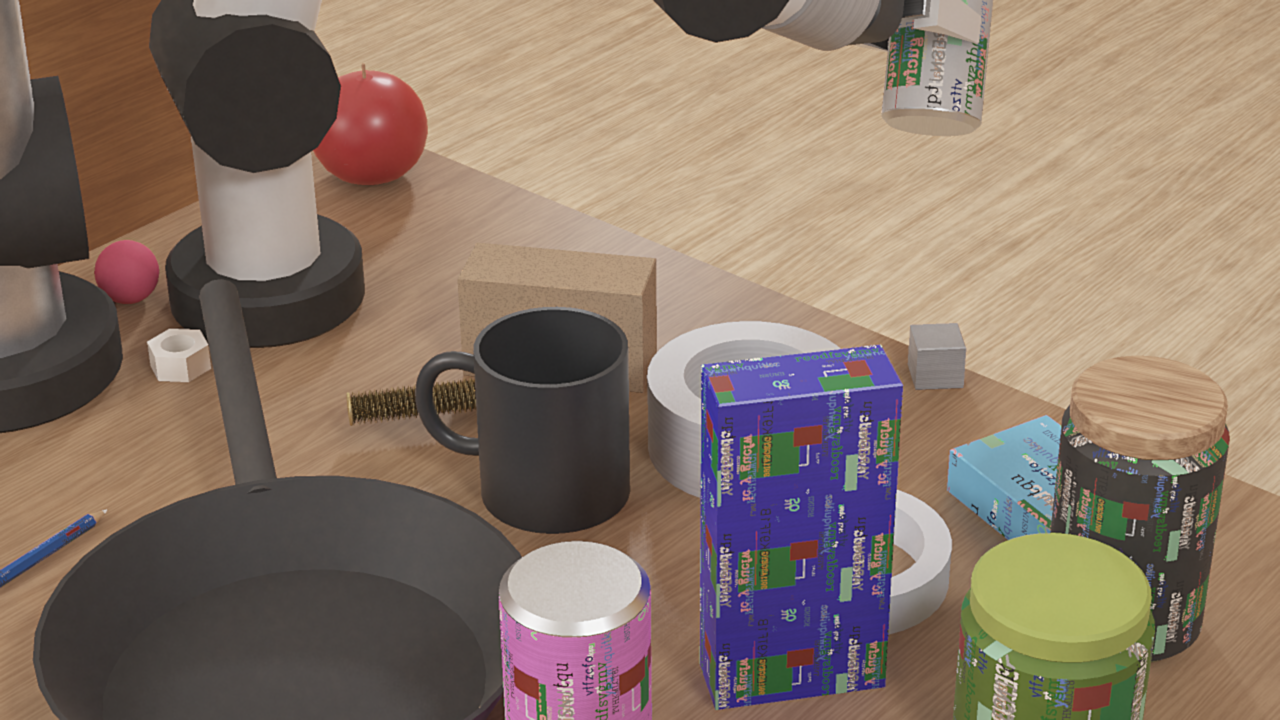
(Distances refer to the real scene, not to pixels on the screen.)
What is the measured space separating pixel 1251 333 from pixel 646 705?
194.7cm

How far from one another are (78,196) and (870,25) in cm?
50.0

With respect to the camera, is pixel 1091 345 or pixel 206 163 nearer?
pixel 206 163

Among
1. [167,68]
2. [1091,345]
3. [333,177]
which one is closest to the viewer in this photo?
[167,68]

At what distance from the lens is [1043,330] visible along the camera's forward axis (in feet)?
9.319

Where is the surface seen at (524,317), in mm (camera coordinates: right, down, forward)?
(-63, -23, 1269)

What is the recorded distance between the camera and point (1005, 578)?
3.467ft

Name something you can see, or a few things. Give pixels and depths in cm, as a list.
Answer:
- mug (541, 430): 121.8 cm
- ball (127, 271): 143.9 cm

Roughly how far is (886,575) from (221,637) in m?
0.336

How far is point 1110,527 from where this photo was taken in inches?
43.69

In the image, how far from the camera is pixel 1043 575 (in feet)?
3.473

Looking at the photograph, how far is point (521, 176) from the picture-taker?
320.0cm

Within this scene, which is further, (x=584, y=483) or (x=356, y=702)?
(x=584, y=483)

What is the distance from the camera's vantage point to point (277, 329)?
1.408 meters

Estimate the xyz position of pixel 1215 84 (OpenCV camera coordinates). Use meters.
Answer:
(0.845, -0.404, 3.429)

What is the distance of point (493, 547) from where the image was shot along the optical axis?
46.29 inches

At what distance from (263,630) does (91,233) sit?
2.213ft

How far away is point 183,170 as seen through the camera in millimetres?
1819
